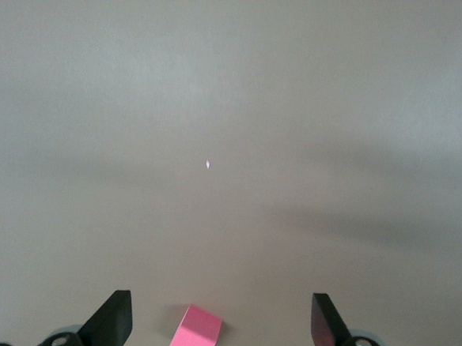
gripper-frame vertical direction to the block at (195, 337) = down
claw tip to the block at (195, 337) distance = 34.7 cm
